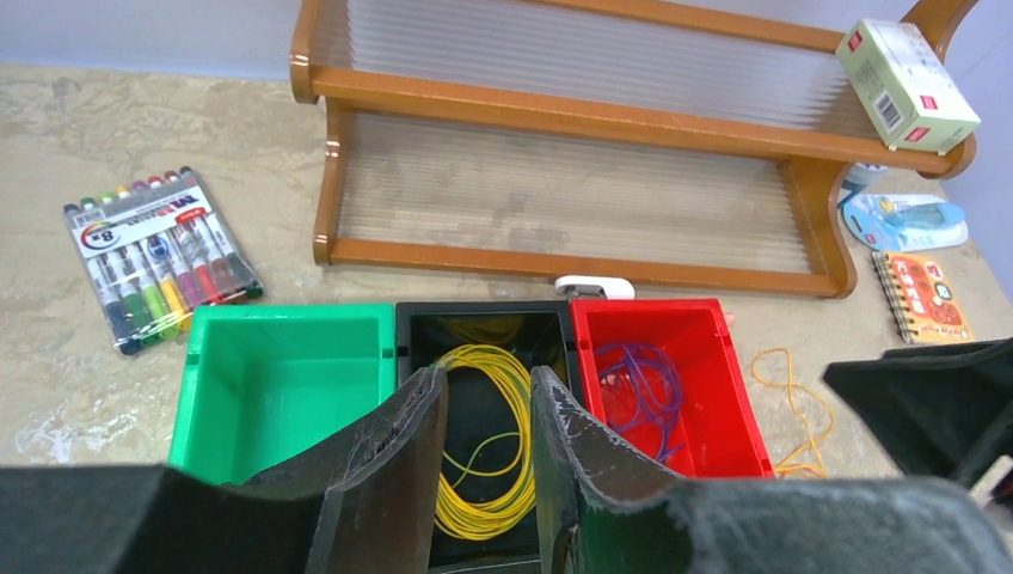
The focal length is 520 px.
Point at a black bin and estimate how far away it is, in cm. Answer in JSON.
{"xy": [411, 324], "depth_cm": 33.4}
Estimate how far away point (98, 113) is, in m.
0.452
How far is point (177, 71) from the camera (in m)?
0.490
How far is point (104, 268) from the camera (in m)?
0.379
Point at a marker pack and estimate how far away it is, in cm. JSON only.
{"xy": [161, 256], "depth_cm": 39.2}
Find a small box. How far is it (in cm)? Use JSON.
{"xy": [915, 84], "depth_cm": 37.5}
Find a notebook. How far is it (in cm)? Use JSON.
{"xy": [925, 293], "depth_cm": 52.9}
